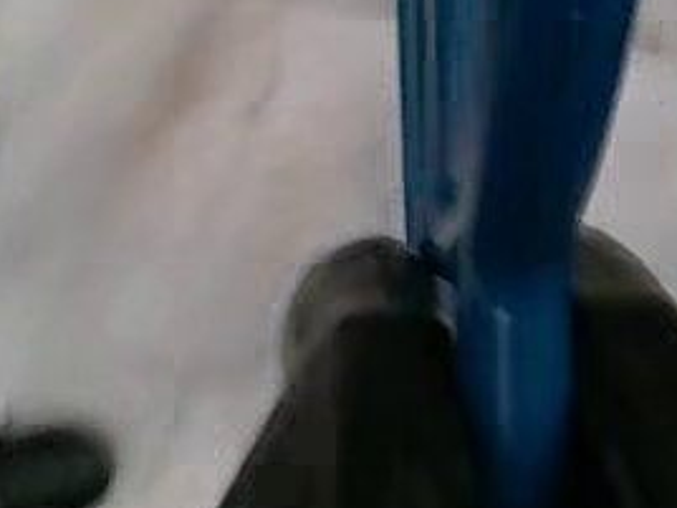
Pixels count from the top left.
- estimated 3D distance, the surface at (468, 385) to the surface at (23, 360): 63.9 cm
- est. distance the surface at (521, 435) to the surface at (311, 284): 2.7 cm
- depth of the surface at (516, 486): 6.4 cm
